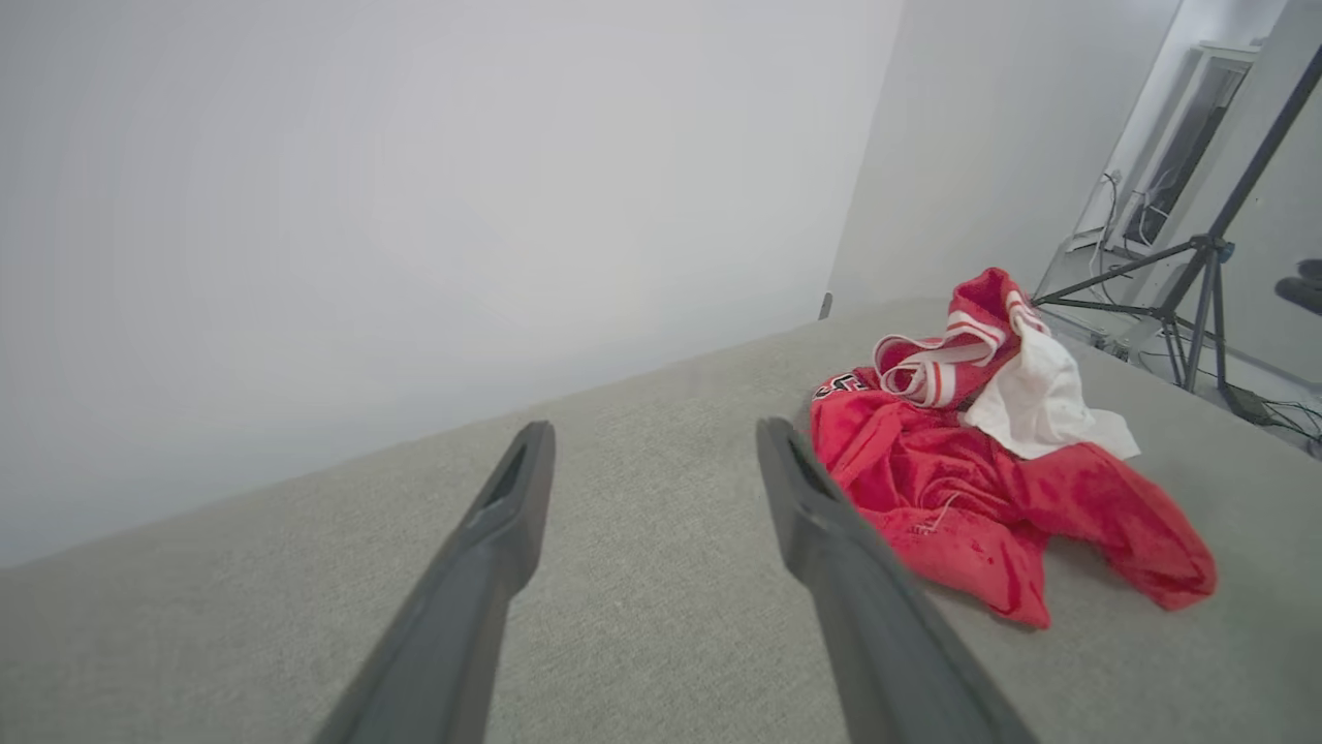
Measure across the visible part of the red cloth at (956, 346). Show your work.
Actual size ≈ 10.3 cm
Edges: (890, 392), (1023, 300)
Size in the image = sqrt((1023 - 890)^2 + (392 - 300)^2) = 162 px
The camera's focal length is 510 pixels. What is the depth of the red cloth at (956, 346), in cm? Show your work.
Depth = focal length * actual size / size in the image = 510 * 10.3 / 162 = 32.4 cm
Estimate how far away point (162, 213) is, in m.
0.325
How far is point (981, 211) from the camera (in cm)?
104.6
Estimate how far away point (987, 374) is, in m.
0.328
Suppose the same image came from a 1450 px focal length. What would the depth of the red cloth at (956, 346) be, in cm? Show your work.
Depth = focal length * actual size / size in the image = 1450 * 10.3 / 162 = 92.2 cm
